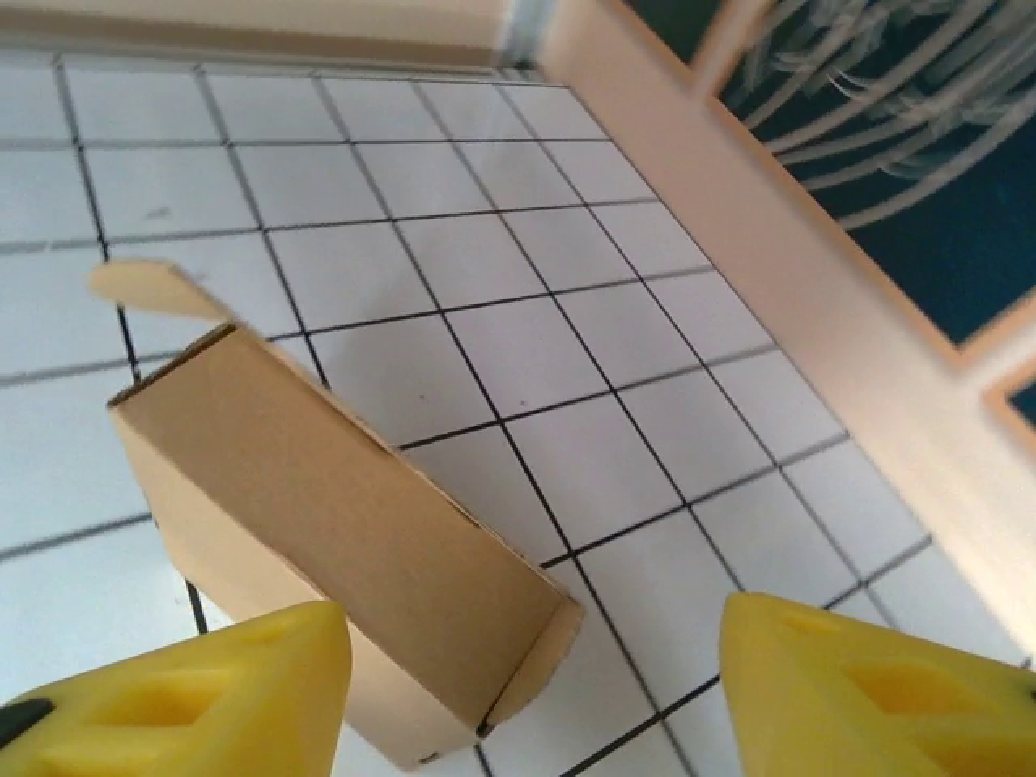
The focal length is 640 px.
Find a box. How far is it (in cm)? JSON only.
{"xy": [326, 536], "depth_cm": 19.3}
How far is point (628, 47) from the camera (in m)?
0.659
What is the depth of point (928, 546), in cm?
49.3
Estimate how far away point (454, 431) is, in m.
0.414
